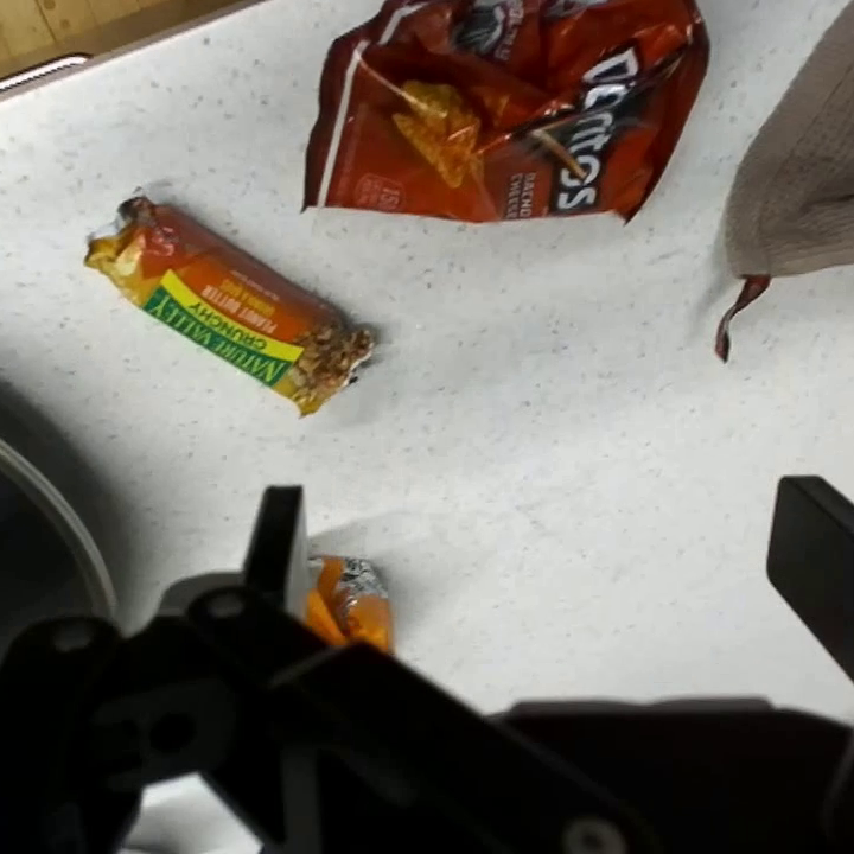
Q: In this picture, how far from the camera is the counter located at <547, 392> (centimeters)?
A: roughly 43.1 cm
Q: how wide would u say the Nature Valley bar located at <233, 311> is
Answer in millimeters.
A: roughly 43 mm
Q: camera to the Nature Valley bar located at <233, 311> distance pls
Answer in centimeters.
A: roughly 35.7 cm
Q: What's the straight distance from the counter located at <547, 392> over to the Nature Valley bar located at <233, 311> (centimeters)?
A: roughly 16.4 cm
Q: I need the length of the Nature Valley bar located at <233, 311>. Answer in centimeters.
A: roughly 11.7 cm
